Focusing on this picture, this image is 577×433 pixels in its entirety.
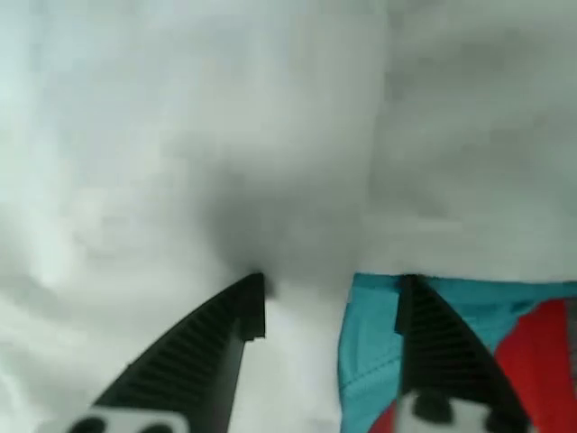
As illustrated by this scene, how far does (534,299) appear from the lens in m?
0.128

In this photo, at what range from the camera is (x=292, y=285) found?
138 mm

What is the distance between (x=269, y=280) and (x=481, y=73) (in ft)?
0.291

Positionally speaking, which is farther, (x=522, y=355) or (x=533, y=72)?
(x=522, y=355)

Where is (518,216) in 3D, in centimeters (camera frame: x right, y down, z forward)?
(6.6, 0.0, 11.7)

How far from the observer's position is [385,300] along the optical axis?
0.137 meters

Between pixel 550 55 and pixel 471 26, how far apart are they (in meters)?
0.022

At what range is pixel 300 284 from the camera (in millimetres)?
137

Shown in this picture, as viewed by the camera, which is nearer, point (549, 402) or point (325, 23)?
point (325, 23)

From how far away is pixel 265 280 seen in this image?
5.46 inches

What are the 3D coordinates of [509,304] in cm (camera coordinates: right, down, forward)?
(7.2, 2.8, 13.2)

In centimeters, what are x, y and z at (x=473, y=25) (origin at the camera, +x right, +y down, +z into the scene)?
(4.9, -5.0, 10.6)

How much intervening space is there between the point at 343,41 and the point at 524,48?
4.7cm

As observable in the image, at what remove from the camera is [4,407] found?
172 mm

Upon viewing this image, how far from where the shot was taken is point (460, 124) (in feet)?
0.374

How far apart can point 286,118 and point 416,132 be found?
3.8cm

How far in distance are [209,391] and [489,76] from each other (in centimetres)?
10.6

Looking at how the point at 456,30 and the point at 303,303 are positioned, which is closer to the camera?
the point at 456,30

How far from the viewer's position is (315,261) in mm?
134

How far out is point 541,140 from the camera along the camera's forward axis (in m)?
0.114
